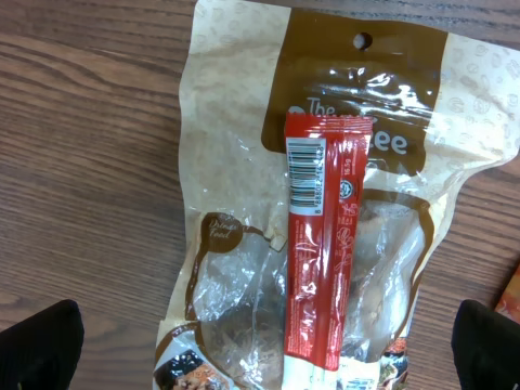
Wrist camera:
Which way must you shift to be aligned with the thin red plastic stick packet: left or right? Right.
From the end effector's own viewpoint, up or down to point at the thin red plastic stick packet? Up.
How far does the arm still need to advance before the fingertips are even with the thin red plastic stick packet? In centimetres, please. A rough figure will do. 6 cm.
